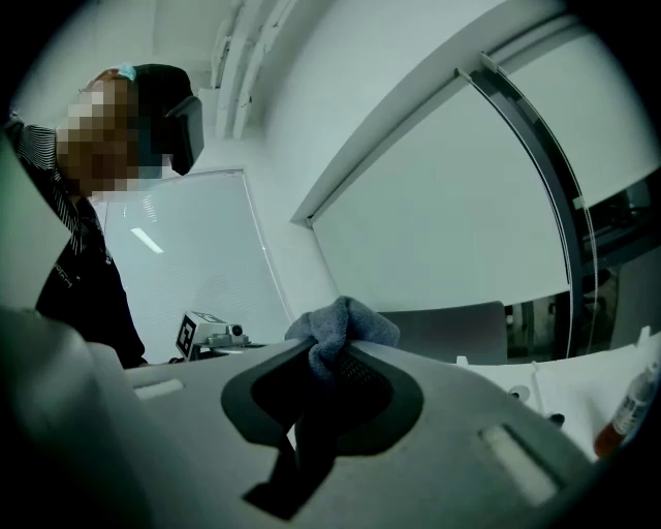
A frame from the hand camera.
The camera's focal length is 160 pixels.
Compute the depth of the spot at pixel [306, 294] in camera coordinates.
~112.4 cm
Compute the depth of the cloth located at [342, 324] in camera coordinates.
~10.0 cm
Compute the depth of the spot at pixel [234, 174] in camera coordinates.
~107.0 cm
Compute the depth of the spot at pixel [350, 332] in camera coordinates.
~10.4 cm
Compute the depth of the spot at pixel [341, 221] in camera coordinates.
~96.8 cm
Compute the depth of the spot at pixel [302, 192] in camera coordinates.
~96.4 cm
Compared with the spot at pixel [306, 261], is the spot at pixel [215, 321] farther from the camera?
No
Could you work out the distance between the spot at pixel [341, 221] and the cloth located at [342, 324]?
~91.7 cm
